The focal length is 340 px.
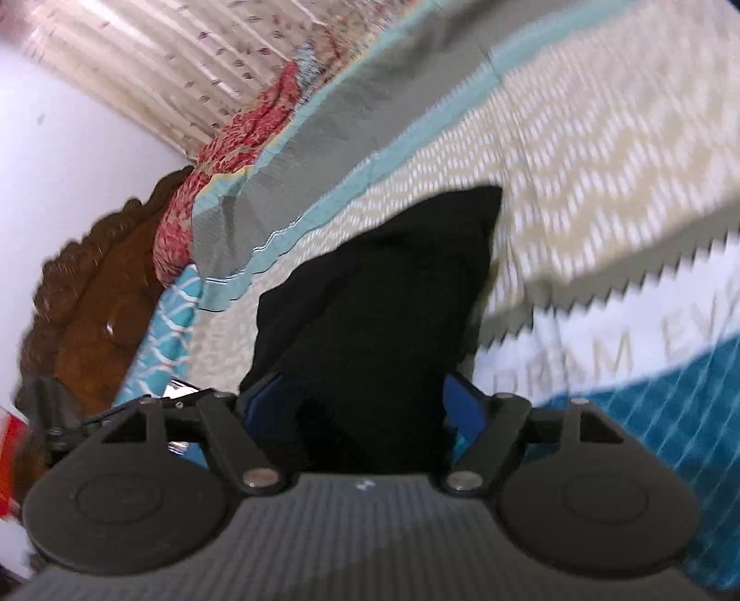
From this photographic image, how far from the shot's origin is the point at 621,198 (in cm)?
14.7

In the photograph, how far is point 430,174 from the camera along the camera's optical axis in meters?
0.330

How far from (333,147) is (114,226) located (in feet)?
3.569

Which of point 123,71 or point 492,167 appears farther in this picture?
point 123,71

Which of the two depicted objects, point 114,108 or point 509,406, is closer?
point 509,406

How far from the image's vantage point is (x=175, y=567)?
0.110 feet

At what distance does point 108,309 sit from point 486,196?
1.240m

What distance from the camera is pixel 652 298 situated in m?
0.116

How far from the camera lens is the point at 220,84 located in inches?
45.86

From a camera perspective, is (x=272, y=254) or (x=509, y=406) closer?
(x=509, y=406)

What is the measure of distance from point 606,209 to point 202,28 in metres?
1.507

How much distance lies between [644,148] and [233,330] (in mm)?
628

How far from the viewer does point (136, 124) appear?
133.1cm

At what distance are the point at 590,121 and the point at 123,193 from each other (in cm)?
170.5

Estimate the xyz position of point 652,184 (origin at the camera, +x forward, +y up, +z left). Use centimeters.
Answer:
(13.1, 6.3, -15.3)

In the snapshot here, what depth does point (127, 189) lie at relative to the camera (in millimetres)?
1289

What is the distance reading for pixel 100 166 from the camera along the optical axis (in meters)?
1.212

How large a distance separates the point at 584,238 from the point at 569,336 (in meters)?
0.056

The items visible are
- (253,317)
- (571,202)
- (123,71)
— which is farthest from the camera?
(123,71)

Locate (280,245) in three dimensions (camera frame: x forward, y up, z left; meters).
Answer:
(0.619, 0.106, 0.151)

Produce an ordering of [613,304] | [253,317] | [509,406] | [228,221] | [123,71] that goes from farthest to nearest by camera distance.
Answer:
[123,71], [228,221], [253,317], [613,304], [509,406]

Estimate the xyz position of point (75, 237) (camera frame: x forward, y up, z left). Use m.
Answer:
(1.094, 0.279, 1.215)

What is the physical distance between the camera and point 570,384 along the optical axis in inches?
5.35
